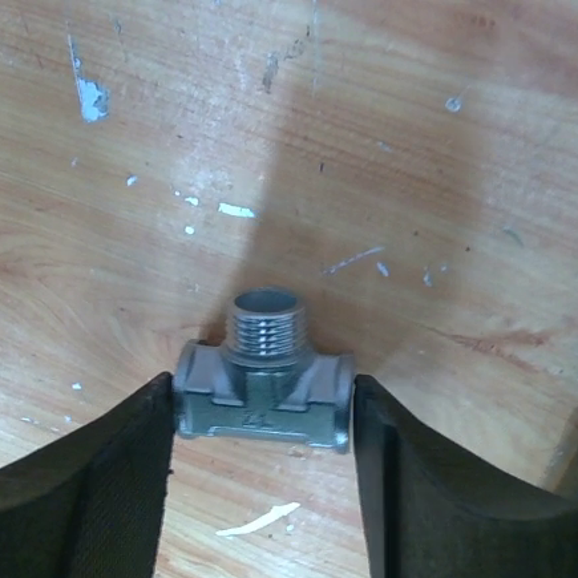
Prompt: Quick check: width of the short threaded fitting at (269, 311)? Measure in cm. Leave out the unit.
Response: 1.8

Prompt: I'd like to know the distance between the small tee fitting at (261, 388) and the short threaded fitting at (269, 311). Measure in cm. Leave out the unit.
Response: 1.8

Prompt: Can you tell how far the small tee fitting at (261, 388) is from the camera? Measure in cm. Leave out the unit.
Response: 13.3

